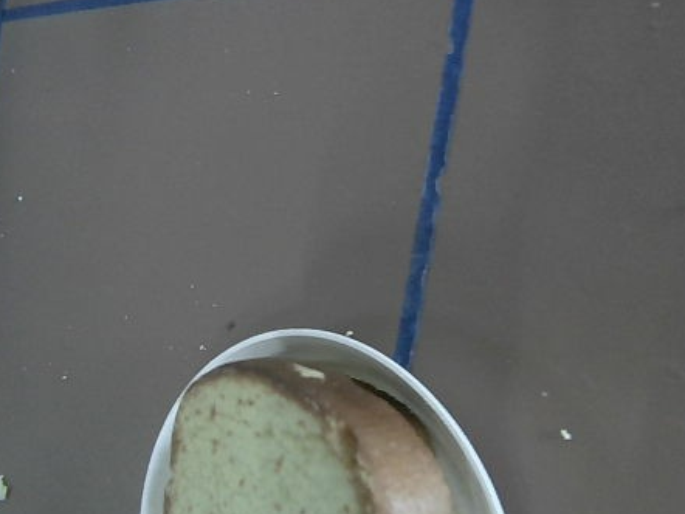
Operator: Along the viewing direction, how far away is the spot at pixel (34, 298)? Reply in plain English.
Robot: That's 49 cm.
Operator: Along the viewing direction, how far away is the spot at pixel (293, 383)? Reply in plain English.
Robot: That's 21 cm.
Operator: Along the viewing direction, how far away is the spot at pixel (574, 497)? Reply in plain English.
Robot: That's 27 cm.
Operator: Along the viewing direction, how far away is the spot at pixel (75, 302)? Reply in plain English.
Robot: That's 46 cm.
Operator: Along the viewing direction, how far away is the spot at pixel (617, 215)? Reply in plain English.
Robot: That's 27 cm.
